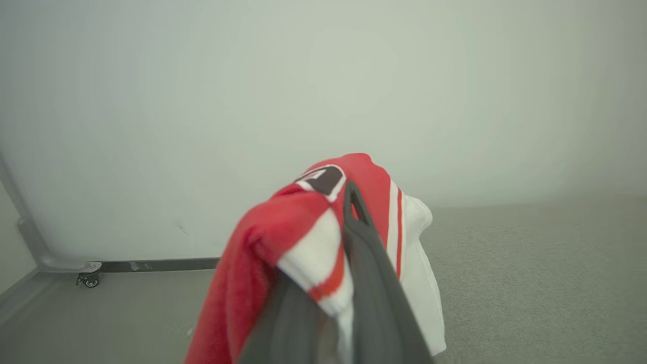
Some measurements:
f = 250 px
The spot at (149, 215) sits 79 centimeters from the camera.
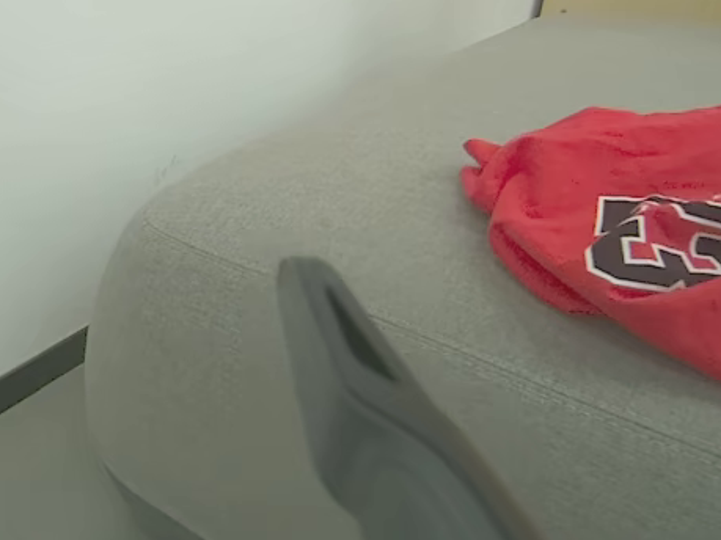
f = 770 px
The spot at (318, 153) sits 60 centimeters from the camera.
